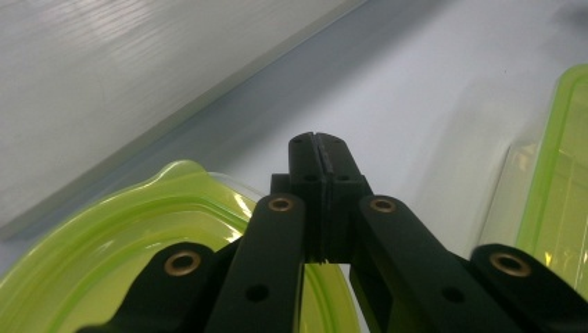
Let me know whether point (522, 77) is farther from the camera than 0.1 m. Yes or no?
Yes.
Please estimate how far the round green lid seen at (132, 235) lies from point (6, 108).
0.101 m.
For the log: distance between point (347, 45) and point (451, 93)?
0.078 m.
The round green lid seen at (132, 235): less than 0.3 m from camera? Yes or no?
Yes.
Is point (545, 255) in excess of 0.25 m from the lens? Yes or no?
No.
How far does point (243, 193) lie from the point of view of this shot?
0.162 m.
